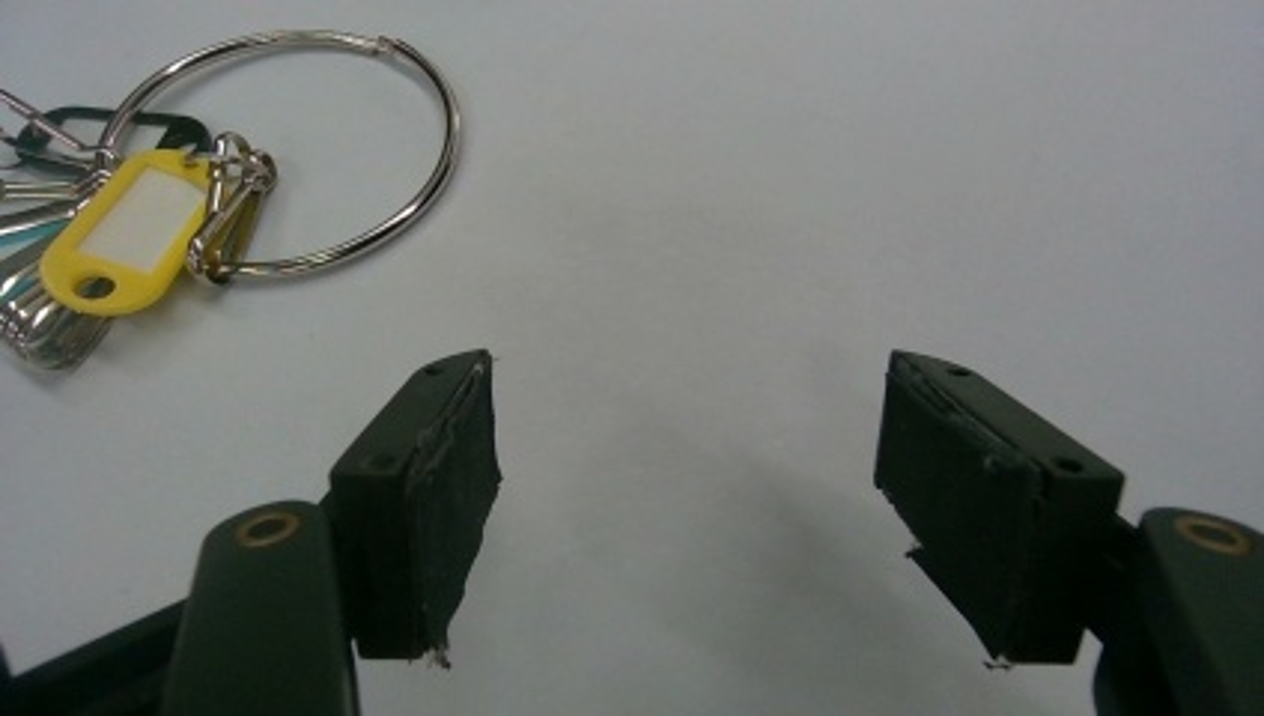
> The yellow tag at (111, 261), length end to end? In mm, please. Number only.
45
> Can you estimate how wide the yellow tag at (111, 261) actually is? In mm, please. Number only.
25
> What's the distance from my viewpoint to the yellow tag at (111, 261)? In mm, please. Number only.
134
